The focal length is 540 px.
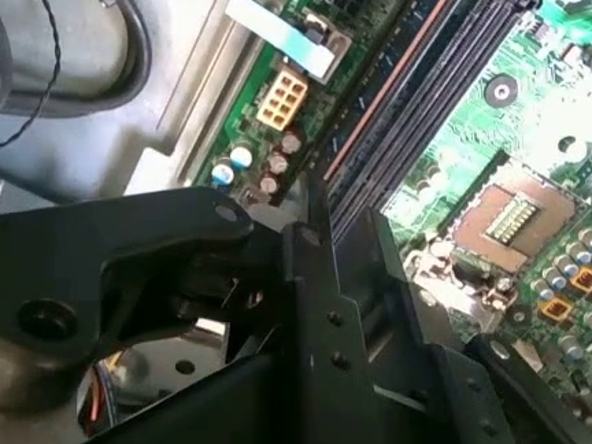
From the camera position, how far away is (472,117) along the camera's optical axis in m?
0.197

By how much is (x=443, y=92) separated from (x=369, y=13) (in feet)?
0.121

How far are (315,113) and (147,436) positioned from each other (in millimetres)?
144

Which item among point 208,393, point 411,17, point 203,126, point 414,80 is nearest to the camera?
point 208,393

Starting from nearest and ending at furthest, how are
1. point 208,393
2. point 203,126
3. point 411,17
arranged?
point 208,393 < point 411,17 < point 203,126

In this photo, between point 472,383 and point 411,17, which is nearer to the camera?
point 472,383

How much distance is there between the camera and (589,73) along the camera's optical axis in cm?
18.9

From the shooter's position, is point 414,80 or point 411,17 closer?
point 411,17

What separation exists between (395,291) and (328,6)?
0.106 metres

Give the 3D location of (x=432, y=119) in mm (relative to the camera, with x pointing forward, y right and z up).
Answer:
(191, 48, 36)

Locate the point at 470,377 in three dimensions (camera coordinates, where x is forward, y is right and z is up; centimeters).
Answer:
(9.1, 3.0, -2.7)

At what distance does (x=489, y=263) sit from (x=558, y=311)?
0.135 ft

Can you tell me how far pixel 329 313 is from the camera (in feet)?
0.302

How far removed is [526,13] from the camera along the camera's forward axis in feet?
0.587

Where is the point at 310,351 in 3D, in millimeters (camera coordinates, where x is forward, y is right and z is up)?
(80, 2, -19)

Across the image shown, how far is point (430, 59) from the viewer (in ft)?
0.597

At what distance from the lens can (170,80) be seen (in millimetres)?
207

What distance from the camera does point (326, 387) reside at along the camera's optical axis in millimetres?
74

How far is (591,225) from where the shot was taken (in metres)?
0.219

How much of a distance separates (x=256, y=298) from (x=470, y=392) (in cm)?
4.5

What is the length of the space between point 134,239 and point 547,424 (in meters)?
0.079

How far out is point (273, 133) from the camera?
0.198m

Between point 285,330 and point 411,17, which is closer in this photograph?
point 285,330
